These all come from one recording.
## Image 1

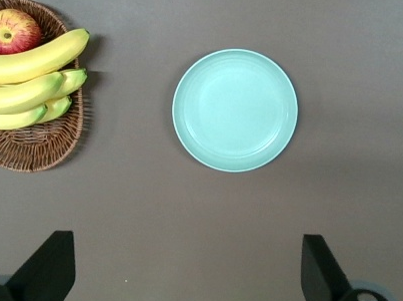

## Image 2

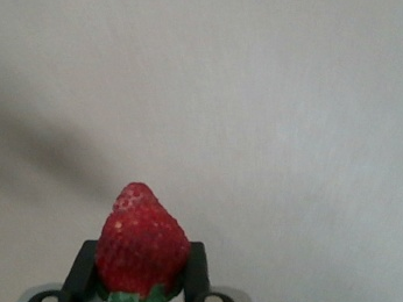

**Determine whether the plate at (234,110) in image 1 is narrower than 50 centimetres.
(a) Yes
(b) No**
a

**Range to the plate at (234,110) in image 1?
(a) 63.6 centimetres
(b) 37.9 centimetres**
a

